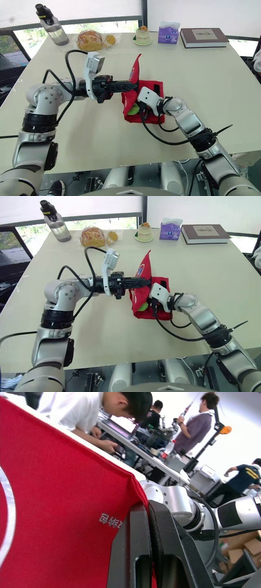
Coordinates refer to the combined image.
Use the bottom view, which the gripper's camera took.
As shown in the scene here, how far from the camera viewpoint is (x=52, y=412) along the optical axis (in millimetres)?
756

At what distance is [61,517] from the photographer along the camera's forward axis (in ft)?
0.342

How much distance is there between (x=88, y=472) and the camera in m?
0.097

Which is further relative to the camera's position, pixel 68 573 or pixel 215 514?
pixel 215 514

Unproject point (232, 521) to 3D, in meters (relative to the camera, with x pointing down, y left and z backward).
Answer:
(0.055, -0.182, -0.288)

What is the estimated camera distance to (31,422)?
93 millimetres

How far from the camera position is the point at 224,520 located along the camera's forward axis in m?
0.296

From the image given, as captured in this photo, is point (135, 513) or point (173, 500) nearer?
point (135, 513)

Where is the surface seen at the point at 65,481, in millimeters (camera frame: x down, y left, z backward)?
(-6, 41, -99)

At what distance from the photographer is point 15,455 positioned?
96mm

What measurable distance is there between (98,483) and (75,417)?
0.809 m

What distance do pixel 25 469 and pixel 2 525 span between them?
0.137ft

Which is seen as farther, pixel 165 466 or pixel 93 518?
pixel 165 466

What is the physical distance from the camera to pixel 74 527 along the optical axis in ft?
0.347

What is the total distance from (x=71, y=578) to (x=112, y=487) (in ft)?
0.239

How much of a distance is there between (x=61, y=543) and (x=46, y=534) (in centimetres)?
1.1

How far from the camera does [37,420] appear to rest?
9.3 cm
